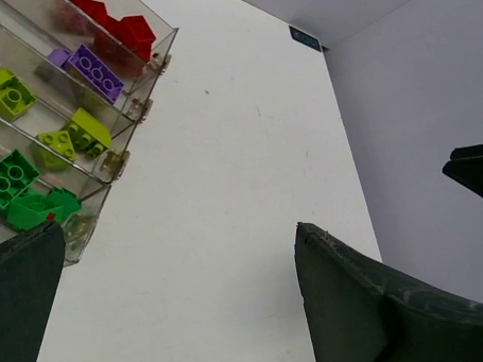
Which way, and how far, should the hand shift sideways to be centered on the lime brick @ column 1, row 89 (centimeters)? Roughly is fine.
Left by 18 cm

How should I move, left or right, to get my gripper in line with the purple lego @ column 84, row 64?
Left

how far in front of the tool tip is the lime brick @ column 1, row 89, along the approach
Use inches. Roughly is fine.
Around 9 in

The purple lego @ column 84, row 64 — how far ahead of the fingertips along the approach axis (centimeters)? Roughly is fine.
Around 29 cm

